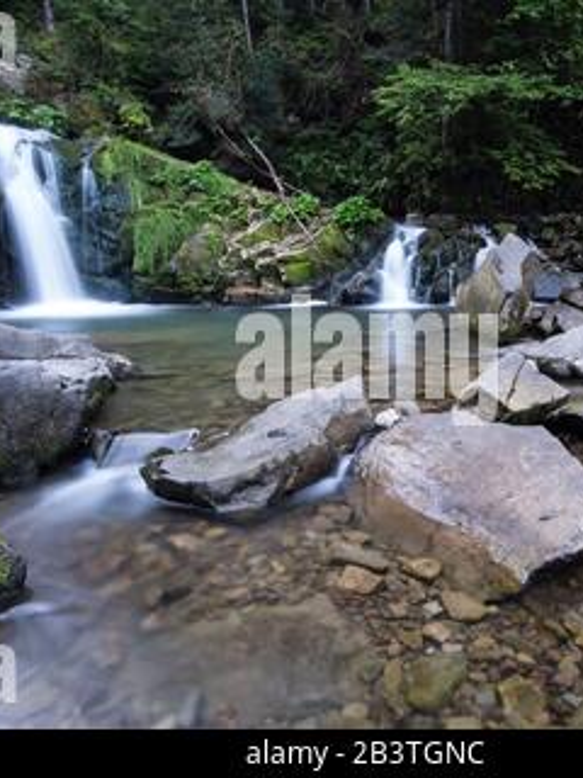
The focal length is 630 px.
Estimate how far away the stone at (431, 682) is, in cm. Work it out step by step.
Edges: (405, 678), (464, 678)
Physical size ≈ 21.0 cm
Apparent size = 464 − 405 = 59 px
Distance = focal length × physical size / apparent size = 630 × 21.0 / 59 = 224.2 cm
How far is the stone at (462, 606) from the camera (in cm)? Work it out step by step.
Edges: (440, 595), (488, 613)
Physical size ≈ 21.1 cm
Apparent size = √((488 − 440)² + (613 − 595)²) = 51 px
Distance = focal length × physical size / apparent size = 630 × 21.1 / 51 = 260.6 cm
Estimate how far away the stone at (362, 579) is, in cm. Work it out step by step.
Edges: (338, 574), (379, 587)
Physical size ≈ 19.1 cm
Apparent size = √((379 − 338)² + (587 − 574)²) = 43 px
Distance = focal length × physical size / apparent size = 630 × 19.1 / 43 = 279.8 cm
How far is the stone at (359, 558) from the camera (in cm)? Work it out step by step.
Edges: (328, 550), (390, 562)
Physical size ≈ 29.6 cm
Apparent size = √((390 − 328)² + (562 − 550)²) = 63 px
Distance = focal length × physical size / apparent size = 630 × 29.6 / 63 = 296.0 cm
